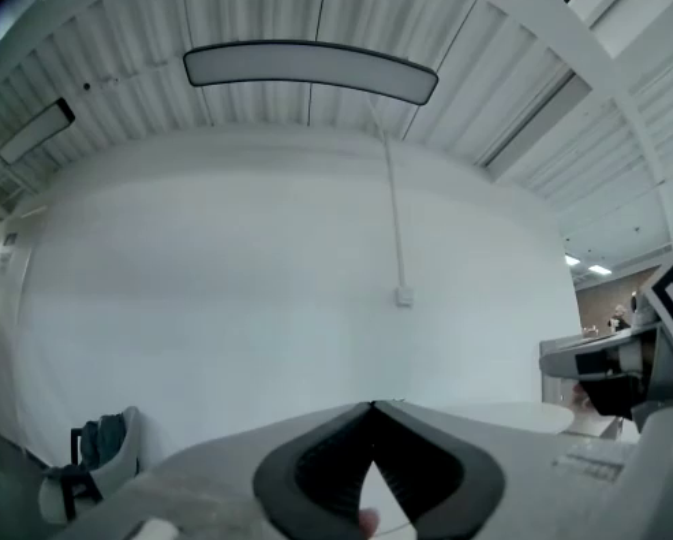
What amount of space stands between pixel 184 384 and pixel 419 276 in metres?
1.225

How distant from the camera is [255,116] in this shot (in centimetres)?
124.0

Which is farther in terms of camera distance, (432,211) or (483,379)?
(432,211)

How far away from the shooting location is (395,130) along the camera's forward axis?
131.0cm

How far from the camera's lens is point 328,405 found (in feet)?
2.504

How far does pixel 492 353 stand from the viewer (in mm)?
917

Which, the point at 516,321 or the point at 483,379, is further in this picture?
the point at 516,321

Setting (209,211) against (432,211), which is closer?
(209,211)

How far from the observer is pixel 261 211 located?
1.029 m

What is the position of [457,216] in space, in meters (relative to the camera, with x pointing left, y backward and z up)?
(-0.779, -1.198, 0.369)

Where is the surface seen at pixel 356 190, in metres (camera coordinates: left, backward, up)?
(-0.109, -1.144, 0.451)

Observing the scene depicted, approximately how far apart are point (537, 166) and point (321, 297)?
2.142 meters

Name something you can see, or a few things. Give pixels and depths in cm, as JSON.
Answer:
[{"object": "white wall", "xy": [264, 283], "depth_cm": 91.1}]

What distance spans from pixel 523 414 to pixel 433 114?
2072 mm

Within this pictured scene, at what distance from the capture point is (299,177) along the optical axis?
1.128m

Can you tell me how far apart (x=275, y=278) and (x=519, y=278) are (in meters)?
1.571

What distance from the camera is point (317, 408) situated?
2.477 ft

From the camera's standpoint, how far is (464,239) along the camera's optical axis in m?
1.143
